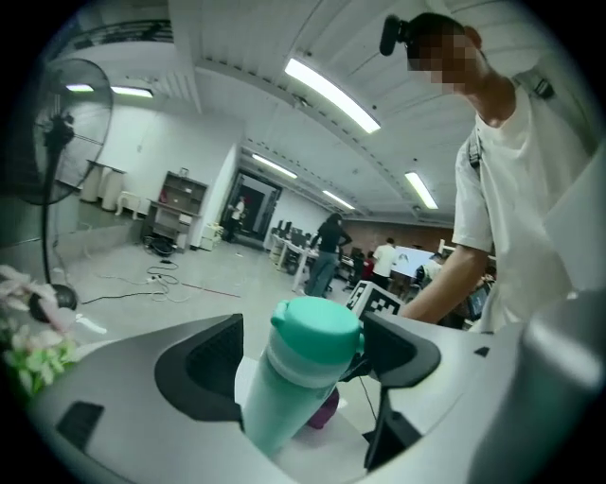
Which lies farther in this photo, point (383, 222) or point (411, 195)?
point (383, 222)

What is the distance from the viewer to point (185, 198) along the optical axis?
7.071 ft

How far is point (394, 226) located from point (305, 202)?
325.1cm

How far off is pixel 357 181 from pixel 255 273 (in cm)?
339.5

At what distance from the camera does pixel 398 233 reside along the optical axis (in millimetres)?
4132

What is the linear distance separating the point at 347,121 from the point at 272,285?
9.843 feet

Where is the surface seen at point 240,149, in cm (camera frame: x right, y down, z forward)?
(-177.4, -255.6, 326.9)

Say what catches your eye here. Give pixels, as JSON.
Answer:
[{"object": "bottle", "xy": [294, 378]}]

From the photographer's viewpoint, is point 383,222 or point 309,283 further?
point 383,222

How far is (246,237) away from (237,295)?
363.2 cm

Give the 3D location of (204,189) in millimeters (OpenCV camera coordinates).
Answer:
(-1905, -1036, 2294)

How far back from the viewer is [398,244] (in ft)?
13.199

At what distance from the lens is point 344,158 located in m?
2.789

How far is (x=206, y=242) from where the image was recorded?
2.728 meters

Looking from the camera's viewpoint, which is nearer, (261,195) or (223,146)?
(223,146)

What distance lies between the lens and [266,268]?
3.176m

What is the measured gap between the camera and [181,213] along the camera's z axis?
1991 mm

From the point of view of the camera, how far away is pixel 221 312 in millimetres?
1220
